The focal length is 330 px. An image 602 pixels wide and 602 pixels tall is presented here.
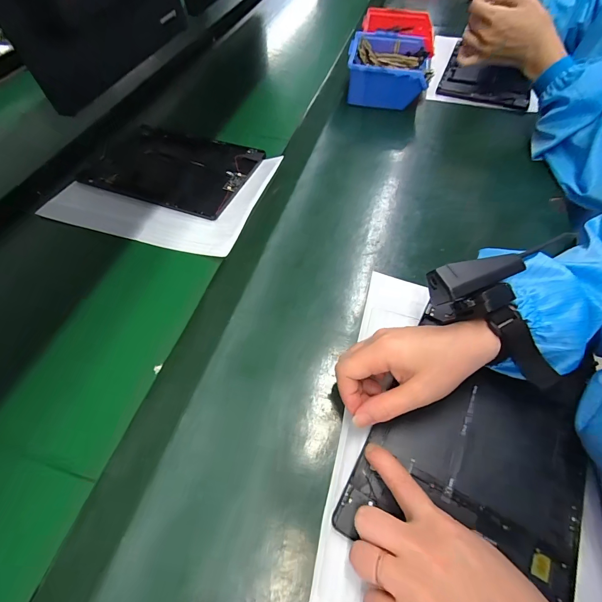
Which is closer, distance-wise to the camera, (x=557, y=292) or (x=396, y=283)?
(x=557, y=292)

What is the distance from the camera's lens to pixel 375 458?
0.255 metres

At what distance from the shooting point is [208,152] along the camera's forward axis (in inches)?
20.30

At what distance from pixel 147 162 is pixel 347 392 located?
46.4 centimetres

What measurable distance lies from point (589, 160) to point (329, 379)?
1.397 ft

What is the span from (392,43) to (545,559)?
0.689 metres

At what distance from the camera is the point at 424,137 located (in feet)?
1.674

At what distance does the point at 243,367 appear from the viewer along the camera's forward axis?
1.022 ft

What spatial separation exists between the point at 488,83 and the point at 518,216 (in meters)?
0.282

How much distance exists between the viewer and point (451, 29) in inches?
25.99

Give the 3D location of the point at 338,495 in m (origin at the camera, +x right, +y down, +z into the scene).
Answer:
(0.029, 0.147, 0.249)

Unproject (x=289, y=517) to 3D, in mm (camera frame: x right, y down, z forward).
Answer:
(-8, 161, 244)

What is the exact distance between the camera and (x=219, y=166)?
0.497m

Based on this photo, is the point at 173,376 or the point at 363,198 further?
the point at 363,198

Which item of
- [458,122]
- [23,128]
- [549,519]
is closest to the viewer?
[549,519]

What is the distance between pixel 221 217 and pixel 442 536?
389 millimetres

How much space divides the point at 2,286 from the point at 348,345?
51.3 cm

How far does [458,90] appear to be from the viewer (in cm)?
55.3

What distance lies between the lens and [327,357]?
0.317 meters

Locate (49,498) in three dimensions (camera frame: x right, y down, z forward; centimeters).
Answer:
(-36.3, 28.6, 47.4)

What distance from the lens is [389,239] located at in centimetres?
40.1

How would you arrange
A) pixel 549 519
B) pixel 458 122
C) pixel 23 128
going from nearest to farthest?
pixel 549 519, pixel 458 122, pixel 23 128

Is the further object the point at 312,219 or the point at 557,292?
the point at 312,219
